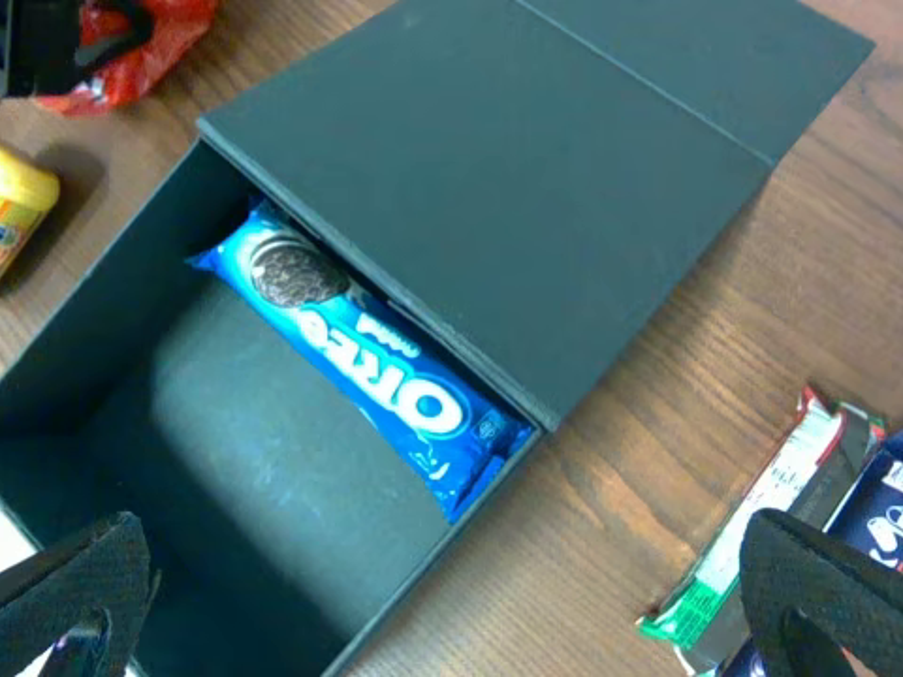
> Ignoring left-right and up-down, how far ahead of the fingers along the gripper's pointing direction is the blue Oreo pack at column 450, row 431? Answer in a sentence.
In the gripper's forward direction, the gap from the tips to the blue Oreo pack at column 450, row 431 measures 156 mm.
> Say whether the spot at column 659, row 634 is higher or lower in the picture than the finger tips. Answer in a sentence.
In the picture, the spot at column 659, row 634 appears lower than the finger tips.
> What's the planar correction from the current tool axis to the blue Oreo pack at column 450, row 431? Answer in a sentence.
The sideways and vertical offset from the gripper's axis to the blue Oreo pack at column 450, row 431 is 6 mm right and 79 mm down.
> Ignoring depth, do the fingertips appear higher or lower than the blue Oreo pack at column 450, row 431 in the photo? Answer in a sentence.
In the photo, the fingertips appear lower than the blue Oreo pack at column 450, row 431.
